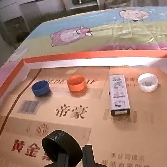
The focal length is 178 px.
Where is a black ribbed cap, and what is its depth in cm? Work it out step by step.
Pixel: (62, 145)
Edges: (48, 134), (77, 164)
Size in the image = √((77 - 48)² + (164 - 134)²) = 42 px
Actual size ≈ 2.8 cm
Distance from the camera = focal length · actual size / size in the image = 178 · 2.8 / 42 = 11.9 cm
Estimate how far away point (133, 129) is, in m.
0.210
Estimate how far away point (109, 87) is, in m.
0.255
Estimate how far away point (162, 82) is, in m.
0.246
